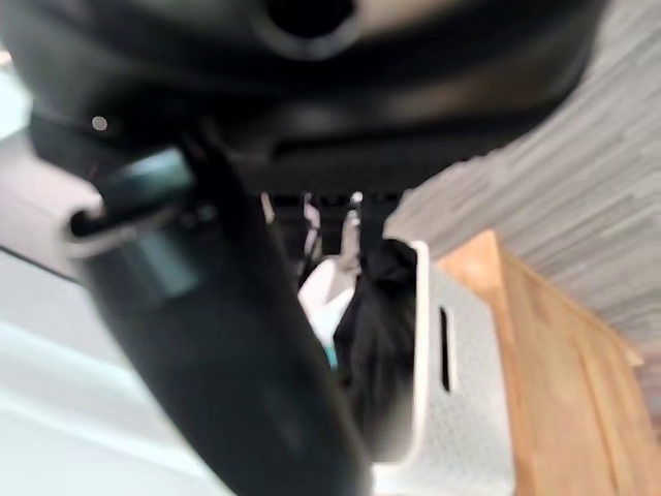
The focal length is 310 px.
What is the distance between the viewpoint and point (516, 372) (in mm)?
350

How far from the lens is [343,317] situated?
471 millimetres

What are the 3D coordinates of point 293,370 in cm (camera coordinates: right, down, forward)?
(-0.9, 2.8, 7.9)

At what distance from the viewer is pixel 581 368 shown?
420mm

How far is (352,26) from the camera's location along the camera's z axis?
0.132 ft

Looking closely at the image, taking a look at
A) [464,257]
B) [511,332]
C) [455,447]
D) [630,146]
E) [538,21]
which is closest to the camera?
[538,21]

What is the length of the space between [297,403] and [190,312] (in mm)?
38

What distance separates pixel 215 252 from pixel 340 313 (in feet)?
1.53

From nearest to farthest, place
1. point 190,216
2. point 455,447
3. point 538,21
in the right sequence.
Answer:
point 538,21
point 190,216
point 455,447

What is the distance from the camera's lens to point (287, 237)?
0.11 metres

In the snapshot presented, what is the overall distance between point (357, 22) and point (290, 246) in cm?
7.4

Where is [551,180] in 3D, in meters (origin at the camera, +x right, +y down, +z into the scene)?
(0.728, -0.258, 1.017)

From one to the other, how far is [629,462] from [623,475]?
3.2 centimetres

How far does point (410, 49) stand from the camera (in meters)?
0.04

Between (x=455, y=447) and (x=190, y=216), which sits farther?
(x=455, y=447)

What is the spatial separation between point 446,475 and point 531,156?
1.24m

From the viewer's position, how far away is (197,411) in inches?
2.86

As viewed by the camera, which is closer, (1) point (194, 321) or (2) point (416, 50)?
(2) point (416, 50)

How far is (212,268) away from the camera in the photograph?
6.6cm

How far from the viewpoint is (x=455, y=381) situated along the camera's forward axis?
0.999 ft

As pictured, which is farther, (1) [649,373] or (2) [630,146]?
(2) [630,146]

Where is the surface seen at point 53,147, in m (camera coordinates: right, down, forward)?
(-0.052, -0.021, 0.058)

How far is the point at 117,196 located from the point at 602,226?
1037mm
